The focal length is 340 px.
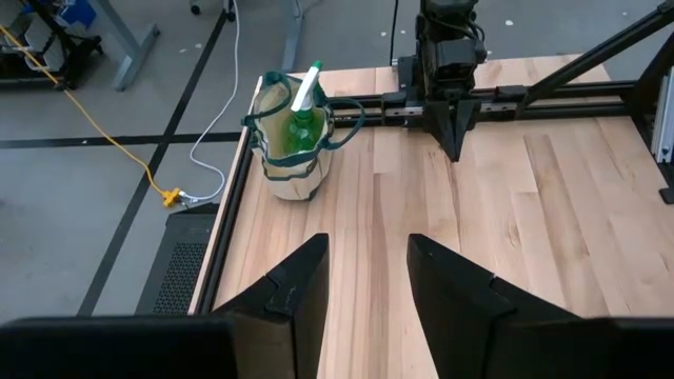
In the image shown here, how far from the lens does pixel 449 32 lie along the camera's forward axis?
1.443 ft

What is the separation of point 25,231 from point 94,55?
156.0 cm

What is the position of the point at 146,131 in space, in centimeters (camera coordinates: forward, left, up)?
(208.0, 118.4, 37.8)

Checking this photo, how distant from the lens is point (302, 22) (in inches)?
97.94

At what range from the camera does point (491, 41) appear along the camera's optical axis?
207.6cm

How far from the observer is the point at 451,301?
74 mm

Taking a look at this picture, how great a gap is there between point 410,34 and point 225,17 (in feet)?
4.903

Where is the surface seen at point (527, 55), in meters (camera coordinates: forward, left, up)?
(1.961, -1.087, 0.798)

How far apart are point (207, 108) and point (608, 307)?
2151 millimetres

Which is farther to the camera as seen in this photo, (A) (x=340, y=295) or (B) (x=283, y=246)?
(B) (x=283, y=246)

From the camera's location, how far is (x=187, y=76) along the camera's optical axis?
2.340 metres

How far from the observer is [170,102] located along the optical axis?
7.253 ft

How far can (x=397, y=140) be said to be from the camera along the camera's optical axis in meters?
0.671

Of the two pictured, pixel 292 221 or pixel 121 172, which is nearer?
pixel 292 221

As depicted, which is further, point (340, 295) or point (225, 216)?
point (225, 216)

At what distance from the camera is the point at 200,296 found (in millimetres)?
537

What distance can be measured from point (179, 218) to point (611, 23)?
8.402 ft
